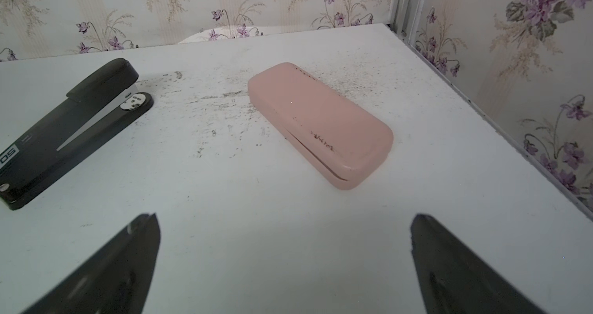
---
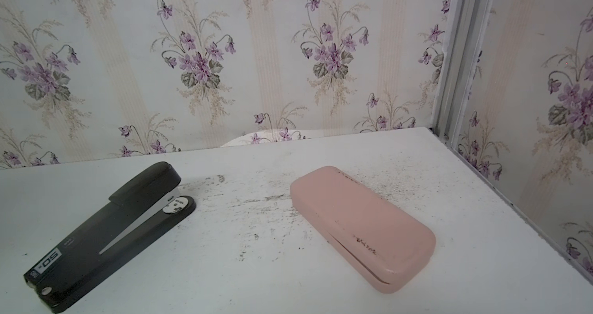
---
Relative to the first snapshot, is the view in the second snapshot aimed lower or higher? higher
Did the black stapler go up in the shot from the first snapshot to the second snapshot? no
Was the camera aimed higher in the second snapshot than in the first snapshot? yes
